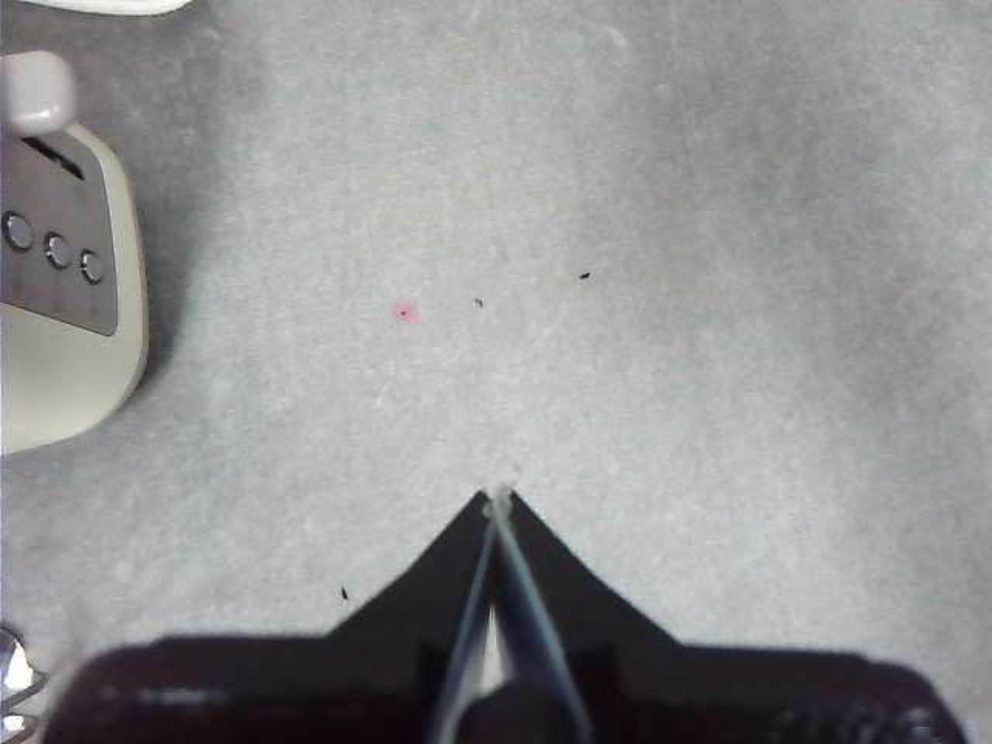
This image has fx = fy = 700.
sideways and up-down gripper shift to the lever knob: left: 6.0 in / up: 2.9 in
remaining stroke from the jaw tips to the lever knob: 5.1 in
